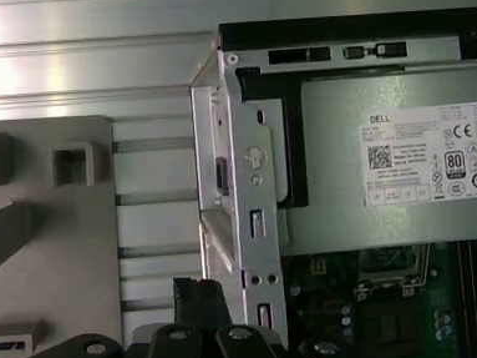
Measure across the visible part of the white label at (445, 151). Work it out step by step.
Actual size ≈ 4.2 cm
Opposite edges: (441, 106), (450, 199)
Apparent size = √((450 − 441)² + (199 − 106)²) = 93 px
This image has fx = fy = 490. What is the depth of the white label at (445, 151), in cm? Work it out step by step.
Distance from the camera = focal length × actual size ÷ apparent size = 490 × 4.2 ÷ 93 = 22.1 cm
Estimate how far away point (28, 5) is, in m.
0.377
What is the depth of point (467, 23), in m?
0.212
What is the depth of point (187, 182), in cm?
37.3
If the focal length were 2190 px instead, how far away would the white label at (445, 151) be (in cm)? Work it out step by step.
Distance from the camera = focal length × actual size ÷ apparent size = 2190 × 4.2 ÷ 93 = 98.9 cm
